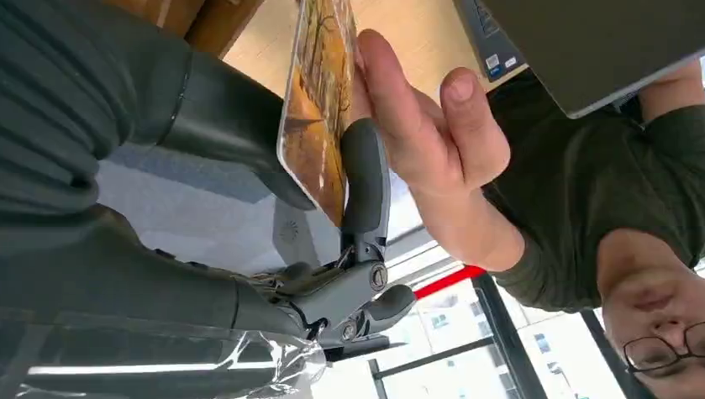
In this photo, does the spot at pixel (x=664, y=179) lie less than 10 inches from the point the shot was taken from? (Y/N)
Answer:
N
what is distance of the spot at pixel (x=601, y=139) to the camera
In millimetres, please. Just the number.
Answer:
623
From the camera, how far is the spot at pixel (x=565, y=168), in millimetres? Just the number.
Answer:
621
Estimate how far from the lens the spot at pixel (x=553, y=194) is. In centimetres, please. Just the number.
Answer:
61.8
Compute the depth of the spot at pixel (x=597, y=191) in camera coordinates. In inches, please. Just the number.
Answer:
23.1
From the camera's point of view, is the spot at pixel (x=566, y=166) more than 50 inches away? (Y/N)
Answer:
N
